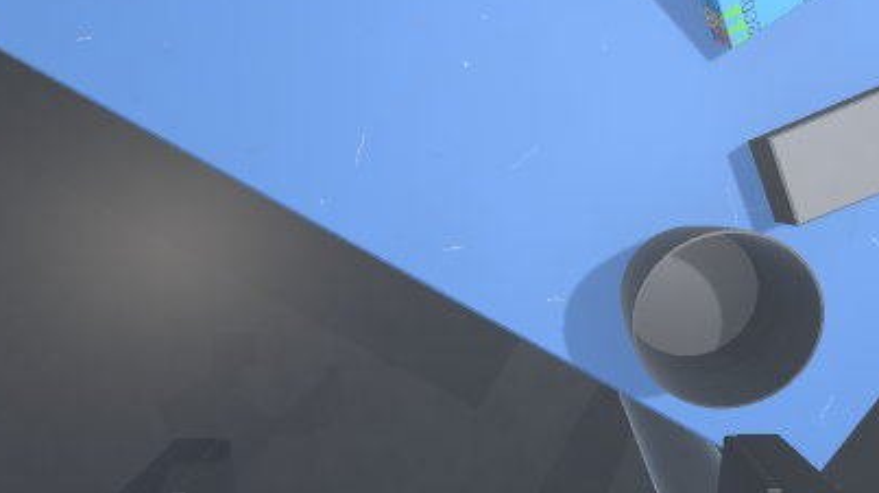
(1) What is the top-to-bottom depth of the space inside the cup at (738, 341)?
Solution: 5.0 cm.
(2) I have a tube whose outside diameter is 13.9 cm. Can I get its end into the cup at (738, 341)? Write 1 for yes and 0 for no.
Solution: 0
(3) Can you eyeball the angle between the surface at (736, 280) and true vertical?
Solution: 90 degrees.
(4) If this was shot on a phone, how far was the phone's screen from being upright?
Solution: 78 degrees.
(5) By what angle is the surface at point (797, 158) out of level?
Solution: 0 degrees.
